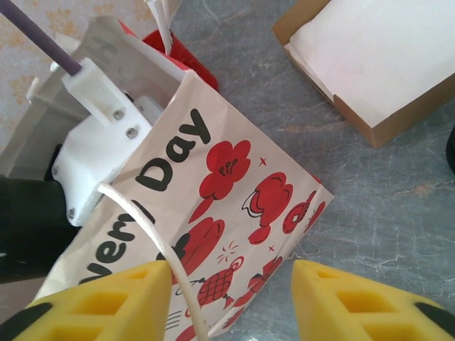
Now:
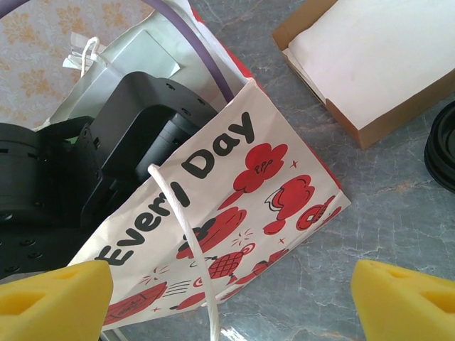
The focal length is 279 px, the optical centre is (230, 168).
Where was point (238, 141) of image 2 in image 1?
moved
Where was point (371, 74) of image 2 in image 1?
[382, 66]
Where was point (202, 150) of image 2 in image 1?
moved
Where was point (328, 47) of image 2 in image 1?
[333, 40]
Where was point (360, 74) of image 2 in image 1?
[369, 67]
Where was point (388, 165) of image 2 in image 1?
[404, 165]
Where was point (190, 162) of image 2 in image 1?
moved
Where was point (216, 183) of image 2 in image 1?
moved
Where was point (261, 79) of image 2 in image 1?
[262, 77]
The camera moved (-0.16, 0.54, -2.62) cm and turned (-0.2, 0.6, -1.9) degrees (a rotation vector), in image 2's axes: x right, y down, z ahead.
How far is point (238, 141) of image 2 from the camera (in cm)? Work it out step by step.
In image 1: it moved, so can't triangulate
Estimated depth: about 14.2 cm
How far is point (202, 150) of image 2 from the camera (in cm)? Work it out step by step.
In image 1: it moved, so can't triangulate
Estimated depth: about 13.7 cm
